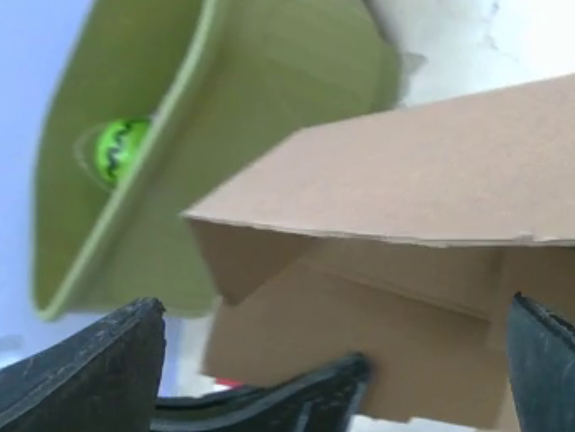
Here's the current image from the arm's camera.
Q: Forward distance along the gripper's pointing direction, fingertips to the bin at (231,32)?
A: 0.262 m forward.
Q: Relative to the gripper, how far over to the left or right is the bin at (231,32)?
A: Approximately 0.062 m to the left.
